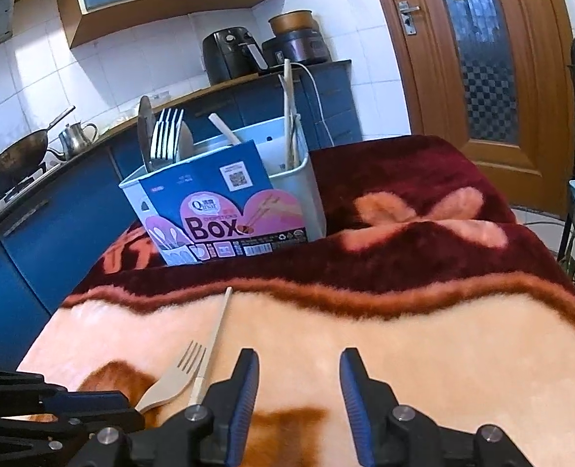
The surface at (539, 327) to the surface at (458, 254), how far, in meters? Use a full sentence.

The surface at (458, 254) lies at a distance from the surface at (539, 327) of about 0.087 meters.

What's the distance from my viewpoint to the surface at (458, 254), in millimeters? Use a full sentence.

The surface at (458, 254) sits 201 millimeters from the camera.

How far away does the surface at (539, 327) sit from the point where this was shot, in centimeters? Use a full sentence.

In camera coordinates, the surface at (539, 327) has a depth of 12.4 centimeters.

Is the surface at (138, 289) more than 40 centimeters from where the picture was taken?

No.

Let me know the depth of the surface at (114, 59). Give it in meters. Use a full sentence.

The depth of the surface at (114, 59) is 1.039 meters.

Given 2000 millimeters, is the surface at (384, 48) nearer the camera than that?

Yes.

